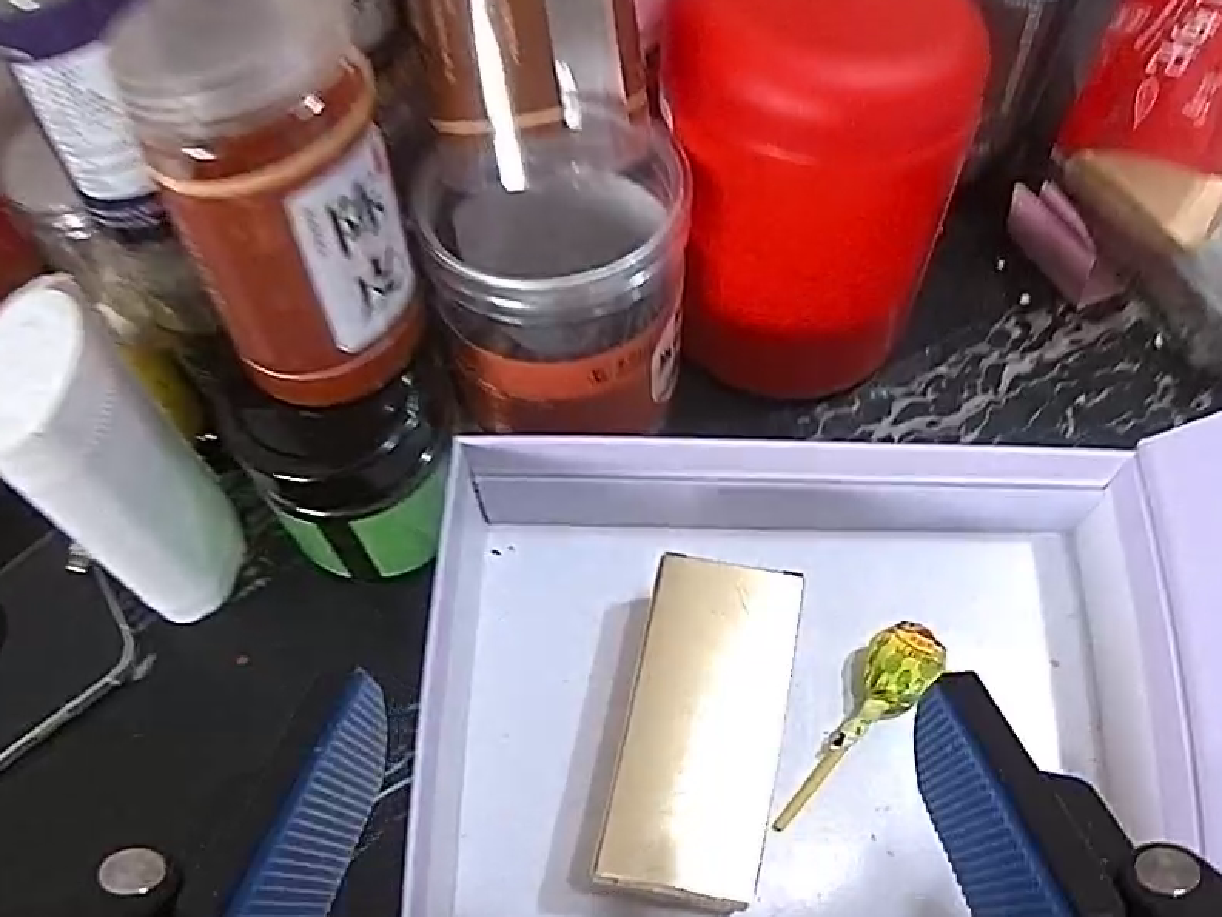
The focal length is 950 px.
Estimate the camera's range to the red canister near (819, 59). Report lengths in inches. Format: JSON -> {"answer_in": 9.3}
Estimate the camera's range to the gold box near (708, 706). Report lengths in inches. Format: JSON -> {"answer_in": 10.1}
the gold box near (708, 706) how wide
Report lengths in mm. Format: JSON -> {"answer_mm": 45}
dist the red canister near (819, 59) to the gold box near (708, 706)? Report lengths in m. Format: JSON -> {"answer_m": 0.180}
